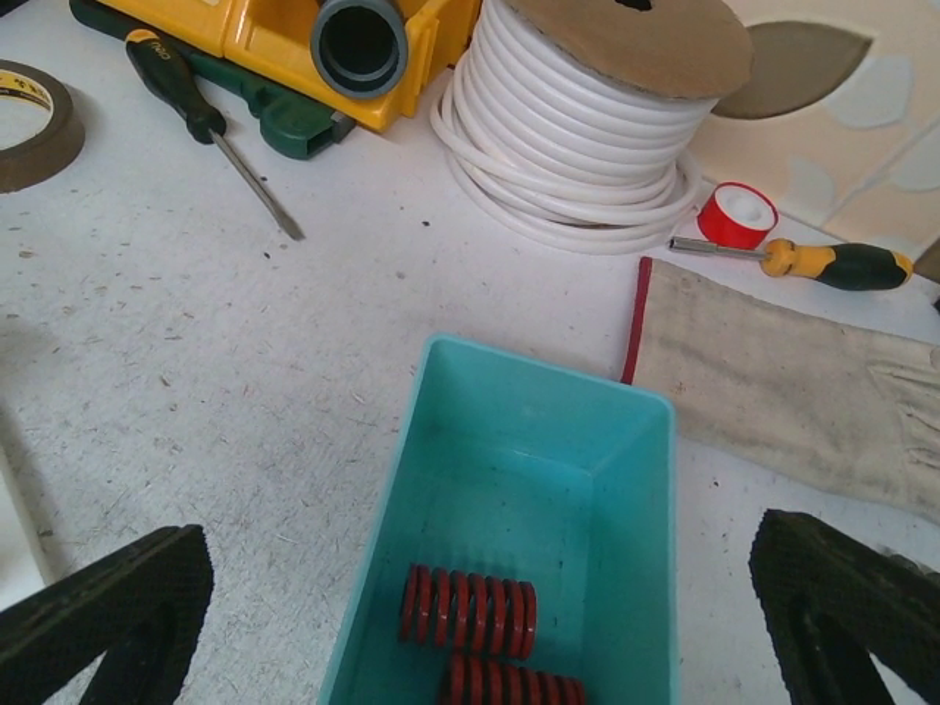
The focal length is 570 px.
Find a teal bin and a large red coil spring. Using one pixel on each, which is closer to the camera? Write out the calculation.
Teal bin: at (533, 469), depth: about 28.5 cm
Large red coil spring: at (485, 616), depth: about 21.7 cm
Comparison: 21.7 < 28.5
Closer to the camera: large red coil spring
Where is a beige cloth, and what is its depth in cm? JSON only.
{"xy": [827, 403], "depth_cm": 32.5}
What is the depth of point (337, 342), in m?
0.305
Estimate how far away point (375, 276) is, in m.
0.335
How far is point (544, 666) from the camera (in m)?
0.237
